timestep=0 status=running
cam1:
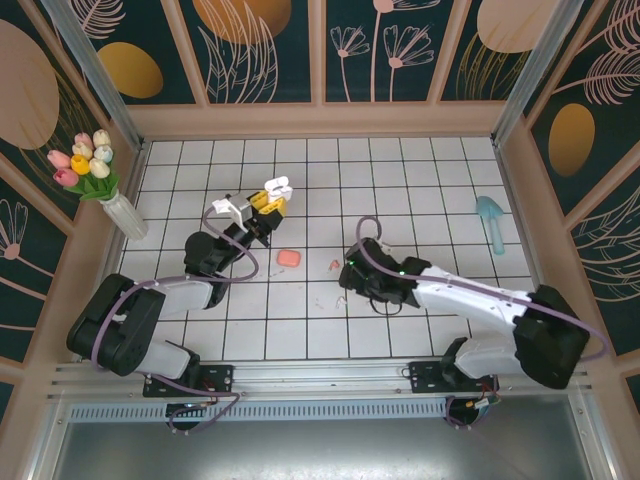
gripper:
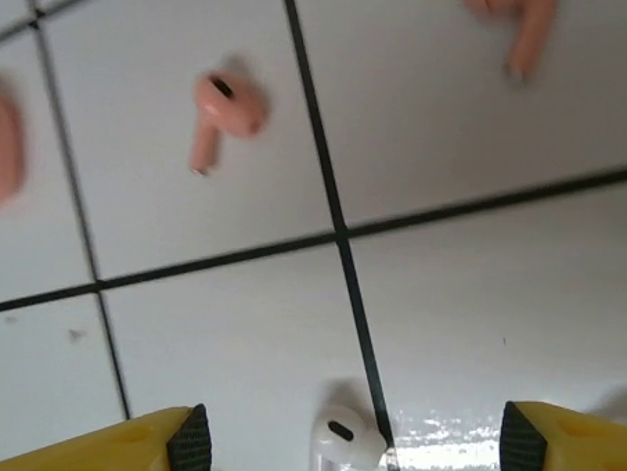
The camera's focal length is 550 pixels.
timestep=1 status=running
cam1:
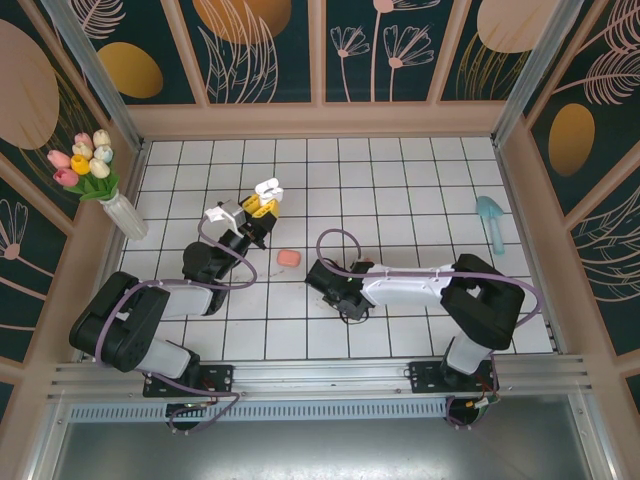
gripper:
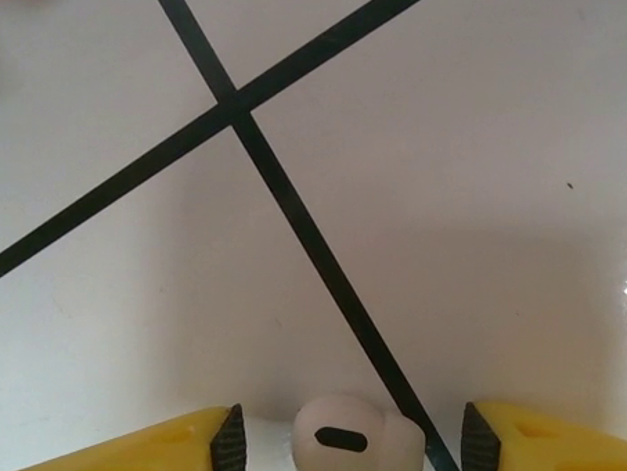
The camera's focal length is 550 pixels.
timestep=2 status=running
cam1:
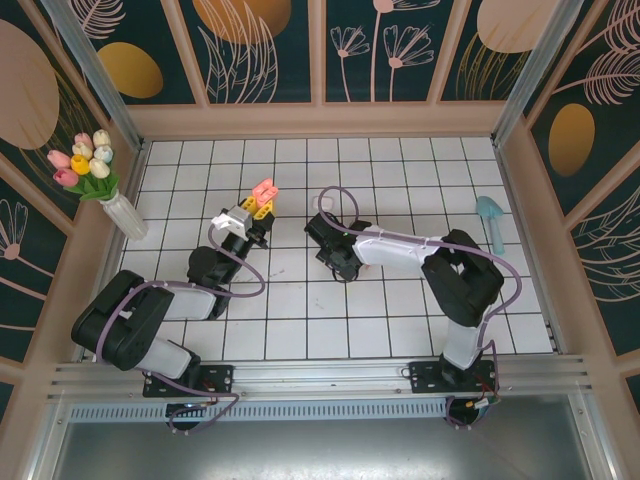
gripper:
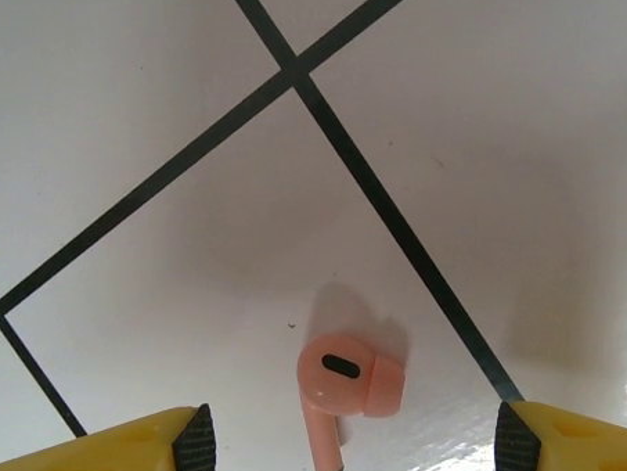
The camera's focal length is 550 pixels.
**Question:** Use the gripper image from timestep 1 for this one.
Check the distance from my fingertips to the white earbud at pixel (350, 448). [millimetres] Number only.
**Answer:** 6

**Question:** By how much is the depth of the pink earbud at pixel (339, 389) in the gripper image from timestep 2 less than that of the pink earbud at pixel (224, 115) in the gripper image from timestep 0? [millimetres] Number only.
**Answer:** 55

